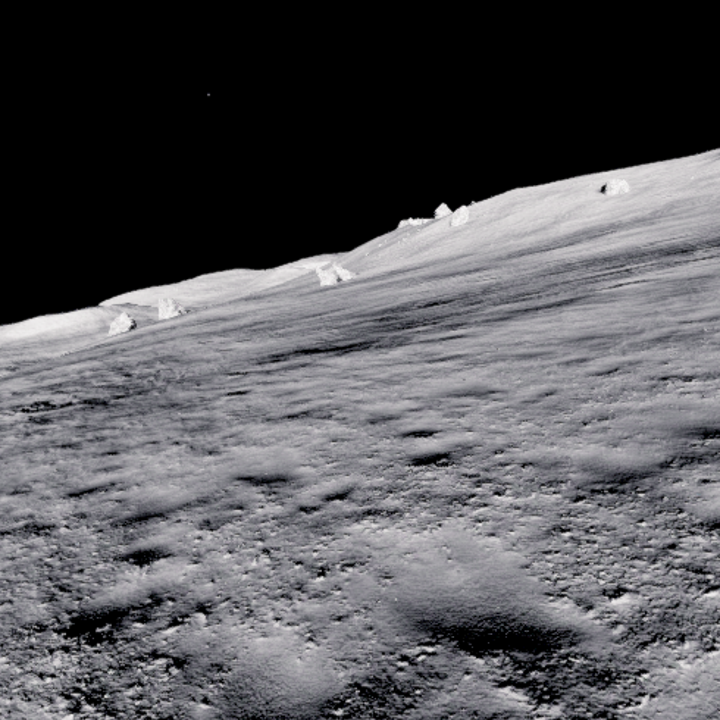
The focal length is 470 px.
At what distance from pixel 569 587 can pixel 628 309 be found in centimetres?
1169

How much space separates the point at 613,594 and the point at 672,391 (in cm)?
457

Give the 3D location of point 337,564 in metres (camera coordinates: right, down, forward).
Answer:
(-0.22, 1.94, 4.29)

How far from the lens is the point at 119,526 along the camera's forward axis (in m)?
5.97

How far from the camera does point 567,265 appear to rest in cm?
3053

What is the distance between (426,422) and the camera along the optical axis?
7.65m

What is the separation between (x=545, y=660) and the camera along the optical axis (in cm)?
290

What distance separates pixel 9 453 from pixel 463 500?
461 inches

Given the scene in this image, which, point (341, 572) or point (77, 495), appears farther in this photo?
point (77, 495)

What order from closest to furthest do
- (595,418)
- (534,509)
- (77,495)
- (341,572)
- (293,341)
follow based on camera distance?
(341,572), (534,509), (595,418), (77,495), (293,341)

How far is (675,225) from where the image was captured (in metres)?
40.8

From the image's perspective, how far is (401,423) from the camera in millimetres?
7819

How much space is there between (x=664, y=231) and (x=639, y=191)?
38.4 m

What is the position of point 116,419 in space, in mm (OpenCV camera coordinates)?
(-6839, 1700, 12831)

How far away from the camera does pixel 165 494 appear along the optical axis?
22.3ft

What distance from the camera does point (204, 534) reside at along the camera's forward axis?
5356mm

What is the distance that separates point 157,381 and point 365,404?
1229cm

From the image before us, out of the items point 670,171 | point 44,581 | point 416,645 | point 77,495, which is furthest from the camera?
point 670,171

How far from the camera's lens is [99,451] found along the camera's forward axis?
32.3ft

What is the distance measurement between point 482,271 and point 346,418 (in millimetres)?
33805

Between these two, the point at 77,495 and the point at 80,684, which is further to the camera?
the point at 77,495

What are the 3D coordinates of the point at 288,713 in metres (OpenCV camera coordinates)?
(-0.45, 2.25, 2.82)
